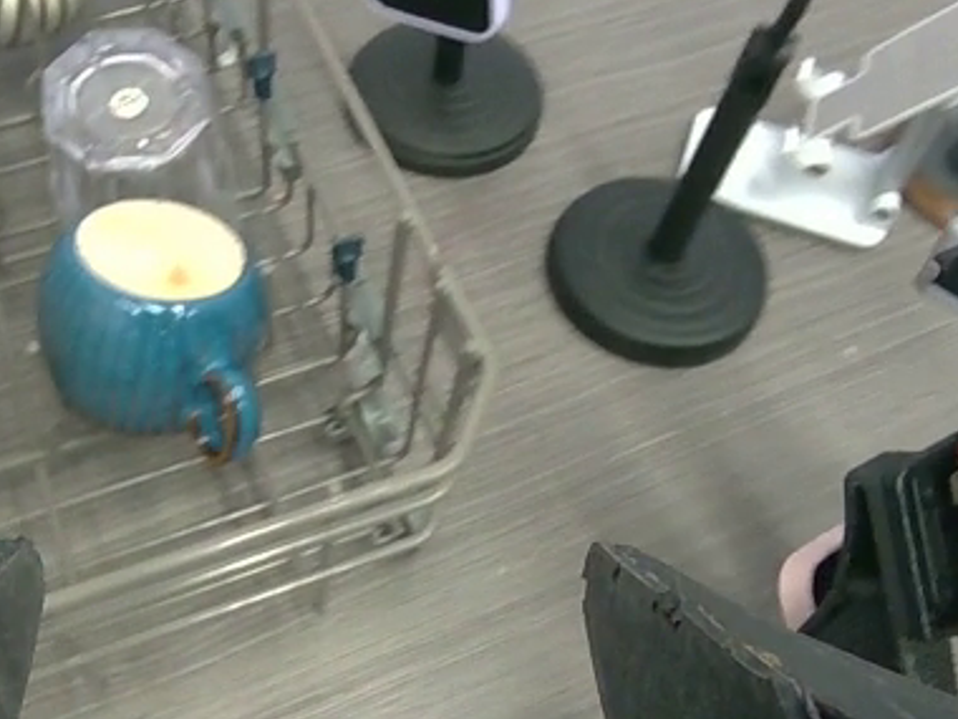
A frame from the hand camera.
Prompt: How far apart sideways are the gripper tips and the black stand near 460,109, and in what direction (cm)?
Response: 7.4 cm right or so.

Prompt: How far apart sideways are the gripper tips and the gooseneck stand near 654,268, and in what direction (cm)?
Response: 16.3 cm right or so.

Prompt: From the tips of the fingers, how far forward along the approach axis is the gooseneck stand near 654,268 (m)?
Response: Looks like 0.293 m.

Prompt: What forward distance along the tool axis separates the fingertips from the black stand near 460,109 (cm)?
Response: Roughly 39.6 cm ahead of the tips.

